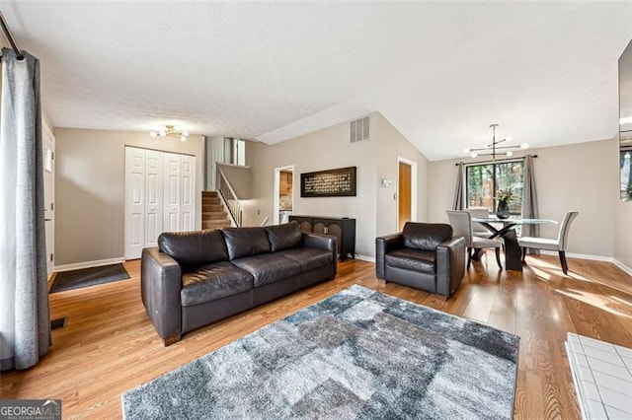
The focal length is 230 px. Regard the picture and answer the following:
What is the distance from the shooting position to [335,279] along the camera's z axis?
3461 millimetres

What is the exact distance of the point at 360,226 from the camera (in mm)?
4730

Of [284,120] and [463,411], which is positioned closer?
[463,411]

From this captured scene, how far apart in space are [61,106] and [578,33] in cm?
616

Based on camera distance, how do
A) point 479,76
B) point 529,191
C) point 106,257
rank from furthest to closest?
point 529,191 → point 106,257 → point 479,76

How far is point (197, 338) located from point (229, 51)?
104 inches

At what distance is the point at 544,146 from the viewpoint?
5090 mm

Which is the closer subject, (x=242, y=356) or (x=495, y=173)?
(x=242, y=356)

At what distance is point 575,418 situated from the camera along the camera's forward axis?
49.0 inches

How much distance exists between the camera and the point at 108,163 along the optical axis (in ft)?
14.1

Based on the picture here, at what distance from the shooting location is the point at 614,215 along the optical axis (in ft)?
14.5

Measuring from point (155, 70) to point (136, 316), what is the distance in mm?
2548

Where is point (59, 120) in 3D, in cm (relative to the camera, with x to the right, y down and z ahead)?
(-389, -136, 354)

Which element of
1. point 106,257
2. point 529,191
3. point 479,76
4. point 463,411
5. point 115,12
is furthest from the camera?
point 529,191

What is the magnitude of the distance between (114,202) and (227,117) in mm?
2716

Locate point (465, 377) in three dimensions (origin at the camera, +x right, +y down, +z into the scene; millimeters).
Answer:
(974, 1090, 1519)

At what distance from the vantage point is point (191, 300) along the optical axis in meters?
1.98

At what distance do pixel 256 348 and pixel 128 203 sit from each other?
439cm

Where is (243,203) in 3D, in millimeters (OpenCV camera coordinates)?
(-2403, -213, 7723)

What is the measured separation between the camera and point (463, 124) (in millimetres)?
4582

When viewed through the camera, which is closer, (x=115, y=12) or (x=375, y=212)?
(x=115, y=12)

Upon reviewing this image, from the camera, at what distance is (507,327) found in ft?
7.06

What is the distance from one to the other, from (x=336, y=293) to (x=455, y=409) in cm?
172
